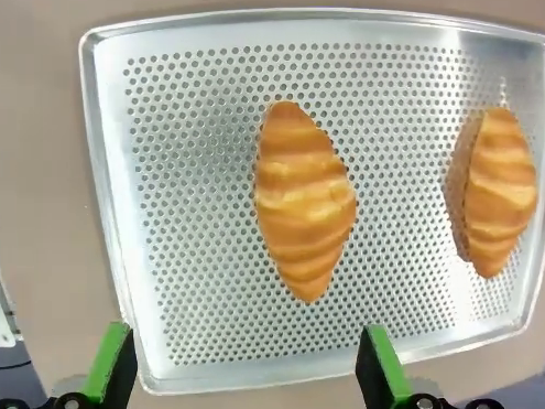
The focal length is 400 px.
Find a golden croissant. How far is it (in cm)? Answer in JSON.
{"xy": [305, 196], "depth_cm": 24.8}
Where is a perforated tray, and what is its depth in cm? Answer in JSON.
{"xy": [181, 88], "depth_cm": 26.6}
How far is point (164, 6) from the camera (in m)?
0.247
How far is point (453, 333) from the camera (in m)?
0.353
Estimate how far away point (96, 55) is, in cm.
25.2
